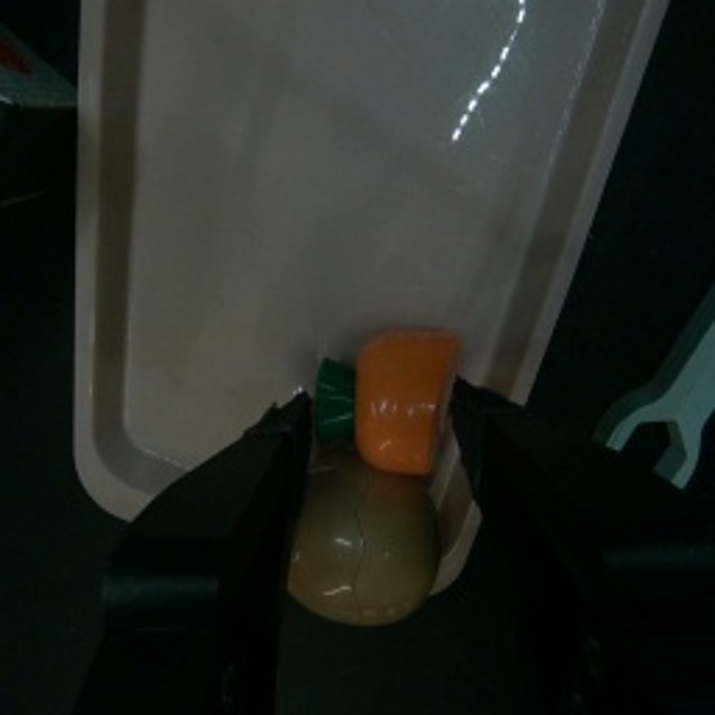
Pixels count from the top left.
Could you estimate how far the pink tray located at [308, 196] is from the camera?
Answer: ~14 centimetres
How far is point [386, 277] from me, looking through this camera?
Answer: ~15 centimetres
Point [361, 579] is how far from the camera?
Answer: ~14 centimetres
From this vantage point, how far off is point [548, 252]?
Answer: ~14 centimetres
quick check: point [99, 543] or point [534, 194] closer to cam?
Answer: Point [534, 194]
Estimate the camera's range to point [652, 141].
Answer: ~14 centimetres
